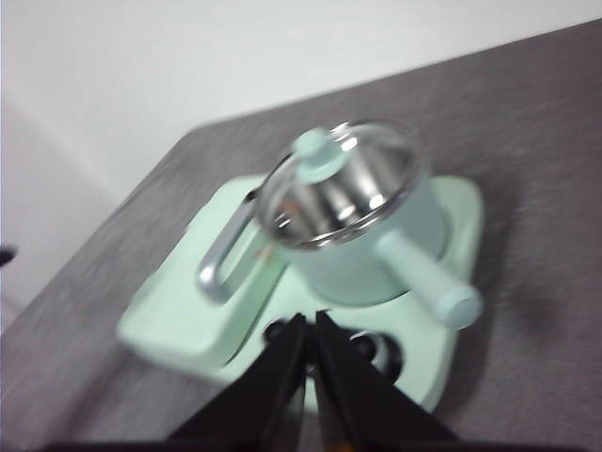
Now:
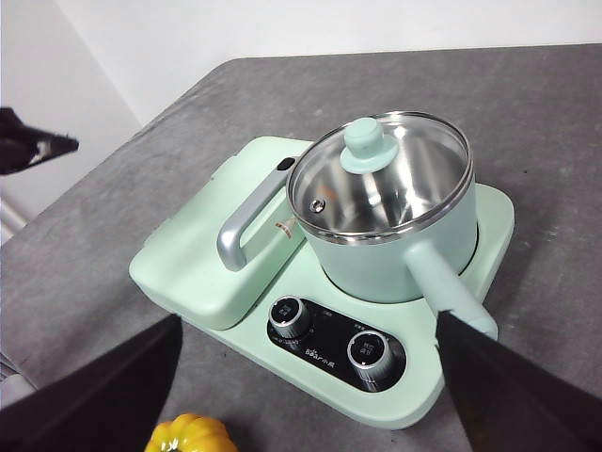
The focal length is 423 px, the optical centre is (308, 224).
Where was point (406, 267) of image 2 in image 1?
[383, 261]
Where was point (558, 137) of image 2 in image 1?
[506, 125]
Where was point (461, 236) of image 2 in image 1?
[428, 222]
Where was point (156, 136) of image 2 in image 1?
[134, 207]
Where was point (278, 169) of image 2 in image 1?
[246, 200]
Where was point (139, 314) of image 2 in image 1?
[138, 376]
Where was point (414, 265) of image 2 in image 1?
[389, 256]
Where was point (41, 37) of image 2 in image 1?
[12, 140]
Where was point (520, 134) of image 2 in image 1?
[471, 130]
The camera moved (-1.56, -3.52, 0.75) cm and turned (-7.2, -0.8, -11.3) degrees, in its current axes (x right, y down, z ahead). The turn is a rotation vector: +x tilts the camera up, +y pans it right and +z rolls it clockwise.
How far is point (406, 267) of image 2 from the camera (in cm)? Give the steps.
Same point in image 1: (383, 261)
Lens distortion: small
Without the rotation = (383, 261) rotated by (7.2, 0.8, 11.3) degrees = (385, 223)
Shift in y = 223 − 267 = -44 px
Pixels from centre = 223 − 224 = -1 px
Depth = (focal length × move down − pixels from centre × move ahead) ÷ shift = (423 × (-3.52) − (-1) × 0.75) ÷ (-44) = (-1488.96 − (-0.75)) ÷ (-44) = -1488.21 ÷ (-44) = 33.8 cm
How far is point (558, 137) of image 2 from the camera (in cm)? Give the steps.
Same point in image 1: (506, 125)
Lens distortion: small
Without the rotation = (506, 125) rotated by (7.2, 0.8, 11.3) degrees = (541, 110)
Shift in y = 110 − 137 = -27 px
Pixels from centre = 110 − 224 = -114 px
Depth = (focal length × move down − pixels from centre × move ahead) ÷ shift = (423 × (-3.52) − (-114) × 0.75) ÷ (-27) = (-1488.96 − (-85.5)) ÷ (-27) = -1403.46 ÷ (-27) = 52.0 cm
